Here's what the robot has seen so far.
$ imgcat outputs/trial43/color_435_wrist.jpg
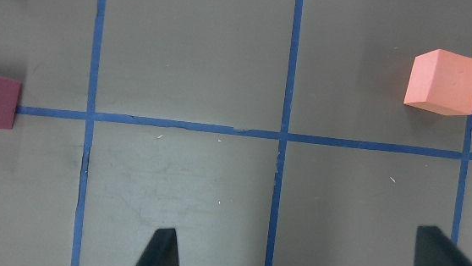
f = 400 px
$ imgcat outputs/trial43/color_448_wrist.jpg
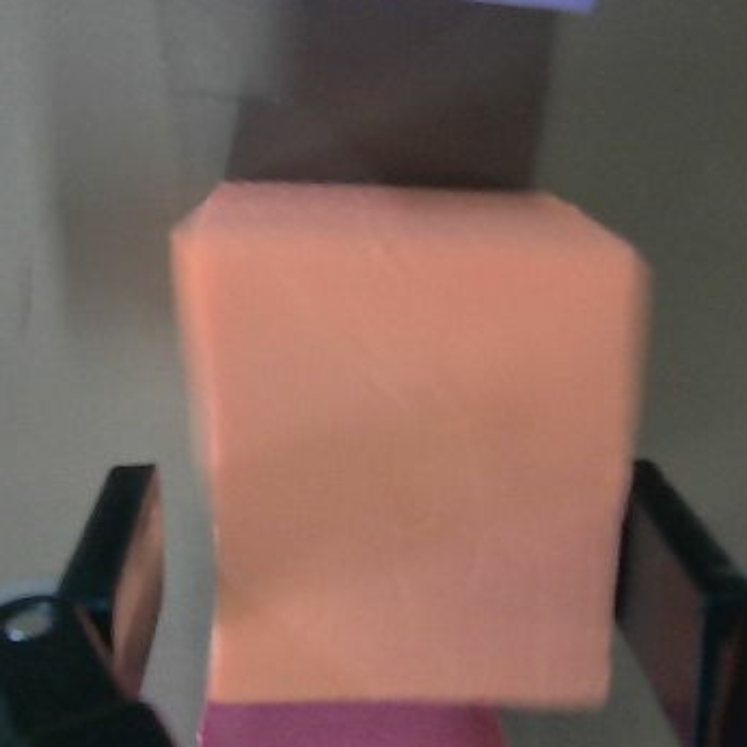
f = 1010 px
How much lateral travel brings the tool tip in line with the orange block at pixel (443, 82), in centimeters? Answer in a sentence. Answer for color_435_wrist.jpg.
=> The side-to-side move that centers the gripper on the orange block at pixel (443, 82) is 18.0 cm to the right.
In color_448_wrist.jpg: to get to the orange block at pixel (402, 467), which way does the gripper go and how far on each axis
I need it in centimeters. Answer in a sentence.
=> The hand-frame displacement from the fingertips to the orange block at pixel (402, 467) is 0.1 cm to the right, 1.6 cm up and 2.3 cm back.
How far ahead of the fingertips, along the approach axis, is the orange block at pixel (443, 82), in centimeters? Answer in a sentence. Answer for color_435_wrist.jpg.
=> The axial distance from the jaws to the orange block at pixel (443, 82) is 30.6 cm.
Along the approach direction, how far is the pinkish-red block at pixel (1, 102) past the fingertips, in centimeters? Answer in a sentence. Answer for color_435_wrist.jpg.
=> The remaining forward travel before the fingers are even with the pinkish-red block at pixel (1, 102) is 29.3 cm.
